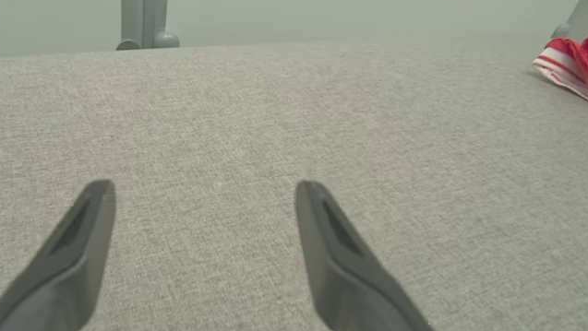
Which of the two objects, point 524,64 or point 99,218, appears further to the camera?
point 524,64

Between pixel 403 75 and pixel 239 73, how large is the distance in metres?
0.128

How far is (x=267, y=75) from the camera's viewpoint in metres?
0.319

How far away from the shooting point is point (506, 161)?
0.932ft

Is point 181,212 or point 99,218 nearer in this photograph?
point 99,218

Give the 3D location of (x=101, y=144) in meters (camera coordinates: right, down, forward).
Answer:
(-0.094, -0.011, 0.209)

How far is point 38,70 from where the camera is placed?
0.268m

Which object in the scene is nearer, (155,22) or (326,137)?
(326,137)

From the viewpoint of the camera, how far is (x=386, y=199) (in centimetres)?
22.7

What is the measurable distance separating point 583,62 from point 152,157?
352 mm

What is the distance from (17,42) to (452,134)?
1.768ft

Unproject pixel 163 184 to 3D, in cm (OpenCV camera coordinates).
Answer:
(-5.8, 0.9, 19.6)

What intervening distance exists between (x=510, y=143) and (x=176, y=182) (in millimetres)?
208

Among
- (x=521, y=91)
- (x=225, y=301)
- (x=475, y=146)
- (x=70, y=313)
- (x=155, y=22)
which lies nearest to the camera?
(x=70, y=313)

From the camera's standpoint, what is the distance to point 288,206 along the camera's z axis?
8.06 inches

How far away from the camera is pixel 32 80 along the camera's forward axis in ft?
0.828

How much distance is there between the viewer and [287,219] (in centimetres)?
19.8

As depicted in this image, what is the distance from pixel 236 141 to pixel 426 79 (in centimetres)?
18.8

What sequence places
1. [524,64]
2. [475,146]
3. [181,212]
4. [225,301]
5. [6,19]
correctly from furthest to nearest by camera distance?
[6,19]
[524,64]
[475,146]
[181,212]
[225,301]

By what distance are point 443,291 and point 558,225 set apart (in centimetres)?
8.9

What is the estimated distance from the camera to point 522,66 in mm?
443

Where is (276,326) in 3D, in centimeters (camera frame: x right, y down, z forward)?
(-0.6, 5.5, 15.5)

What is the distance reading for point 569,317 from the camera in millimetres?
198
